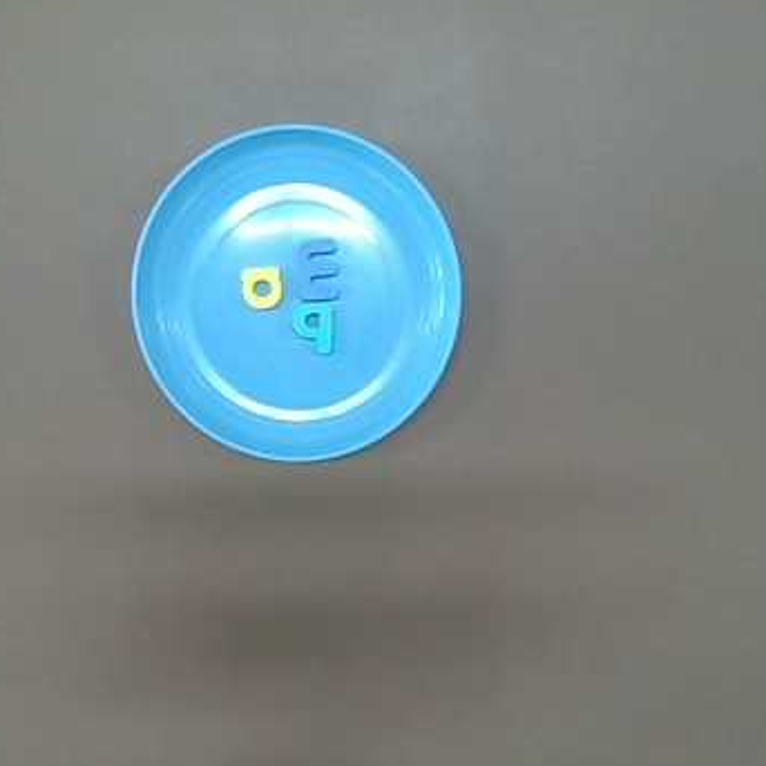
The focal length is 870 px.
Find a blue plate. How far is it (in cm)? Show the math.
Pixel: (295, 264)
Edges: (295, 126), (295, 461)
Size in pixels = 461 - 126 = 335 px
Physical size ~ 19.7 cm
Depth = focal length * physical size / size in pixels = 870 * 19.7 / 335 = 51.2 cm
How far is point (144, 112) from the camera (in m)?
0.518
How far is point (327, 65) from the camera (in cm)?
50.6
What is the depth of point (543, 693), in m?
0.587
